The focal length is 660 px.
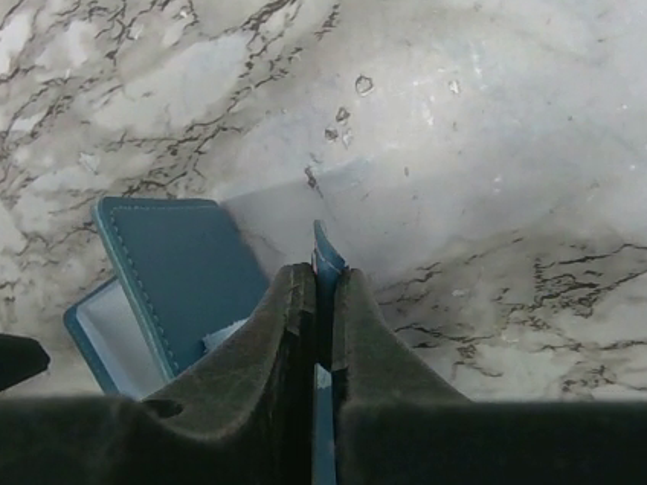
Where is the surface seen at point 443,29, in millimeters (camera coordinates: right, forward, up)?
(34, 183, 61)

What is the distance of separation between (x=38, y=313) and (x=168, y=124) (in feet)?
0.368

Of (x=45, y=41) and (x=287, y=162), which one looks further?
(x=45, y=41)

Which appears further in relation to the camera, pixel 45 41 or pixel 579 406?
pixel 45 41

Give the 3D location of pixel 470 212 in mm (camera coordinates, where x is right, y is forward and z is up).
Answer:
(43, 191, 9)

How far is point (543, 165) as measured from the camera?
0.178 metres

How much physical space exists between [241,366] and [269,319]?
0.020m

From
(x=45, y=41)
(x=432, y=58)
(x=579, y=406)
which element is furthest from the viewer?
(x=45, y=41)

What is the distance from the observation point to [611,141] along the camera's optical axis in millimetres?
168

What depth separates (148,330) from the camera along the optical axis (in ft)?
0.539

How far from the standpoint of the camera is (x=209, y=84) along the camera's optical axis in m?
0.225

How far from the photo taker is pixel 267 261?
0.228 metres

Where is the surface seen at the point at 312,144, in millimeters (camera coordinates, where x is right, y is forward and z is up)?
(-3, 211, 32)

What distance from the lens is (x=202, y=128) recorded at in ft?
0.756

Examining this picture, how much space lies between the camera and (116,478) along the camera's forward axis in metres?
0.035

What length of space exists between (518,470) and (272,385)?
0.056 m

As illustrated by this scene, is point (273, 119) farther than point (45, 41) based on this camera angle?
No

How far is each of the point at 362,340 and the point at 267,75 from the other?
135 millimetres

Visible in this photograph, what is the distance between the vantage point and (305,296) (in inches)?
4.89

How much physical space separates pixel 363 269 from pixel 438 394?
5.24 inches

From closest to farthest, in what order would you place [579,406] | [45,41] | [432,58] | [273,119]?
1. [579,406]
2. [432,58]
3. [273,119]
4. [45,41]

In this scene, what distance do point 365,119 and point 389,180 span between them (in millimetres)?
20

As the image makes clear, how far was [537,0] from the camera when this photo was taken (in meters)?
0.170
